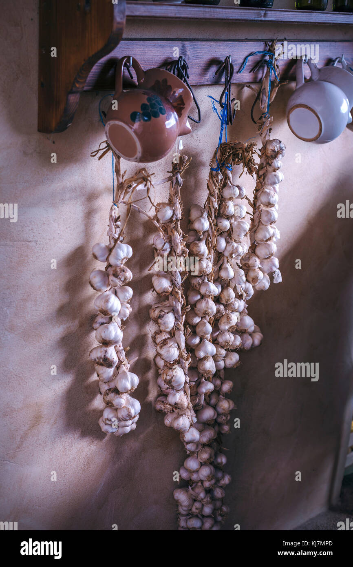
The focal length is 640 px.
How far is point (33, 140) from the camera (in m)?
1.123
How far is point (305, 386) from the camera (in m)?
1.736
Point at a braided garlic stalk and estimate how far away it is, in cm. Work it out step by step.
Pixel: (208, 334)
Edges: (199, 527), (225, 147)
Apparent size = sqrt((225 - 199)^2 + (527 - 147)^2) = 381 px
Actual size ≈ 80.5 cm
Distance from the camera = focal length * actual size / apparent size = 640 * 80.5 / 381 = 135.2 cm
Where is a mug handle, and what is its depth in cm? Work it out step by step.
Pixel: (120, 71)
Edges: (115, 95), (136, 60)
Apparent size = sqrt((136 - 115)^2 + (95 - 60)^2) = 41 px
Actual size ≈ 6.9 cm
Distance from the camera = focal length * actual size / apparent size = 640 * 6.9 / 41 = 107.7 cm
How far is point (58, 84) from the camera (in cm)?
105.0
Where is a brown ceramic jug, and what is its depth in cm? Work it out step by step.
Pixel: (148, 114)
Edges: (131, 160), (162, 69)
Apparent size = sqrt((162 - 131)^2 + (160 - 69)^2) = 96 px
Actual size ≈ 16.0 cm
Distance from the camera = focal length * actual size / apparent size = 640 * 16.0 / 96 = 106.7 cm
